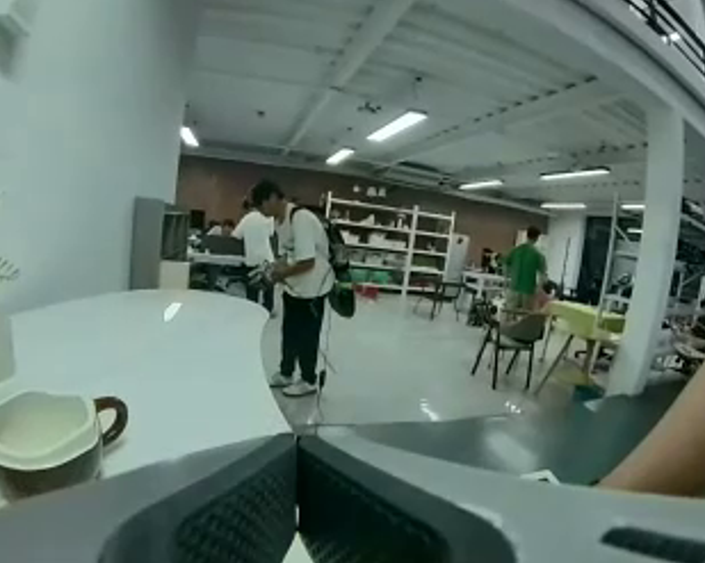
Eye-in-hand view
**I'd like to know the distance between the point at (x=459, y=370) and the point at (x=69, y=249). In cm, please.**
Around 324 centimeters

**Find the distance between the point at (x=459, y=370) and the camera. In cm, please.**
Around 326 centimeters

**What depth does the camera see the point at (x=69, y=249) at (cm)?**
Around 73 centimeters

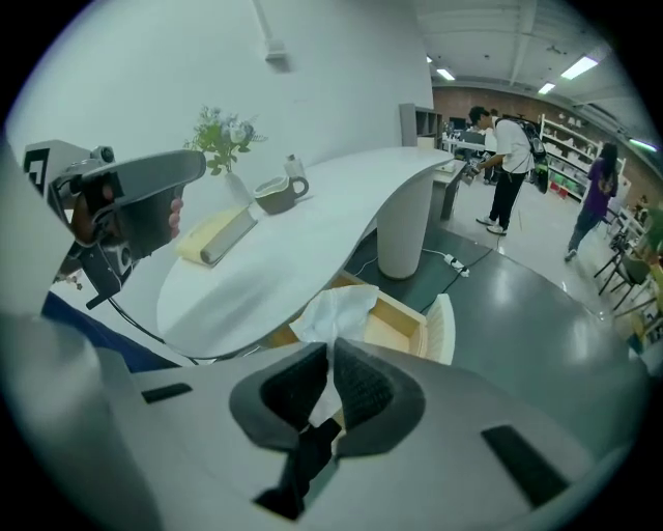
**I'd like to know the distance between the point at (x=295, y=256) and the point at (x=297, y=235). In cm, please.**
Around 6 centimeters

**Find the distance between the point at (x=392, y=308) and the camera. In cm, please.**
Around 28 centimeters

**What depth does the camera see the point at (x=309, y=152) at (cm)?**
Around 66 centimeters

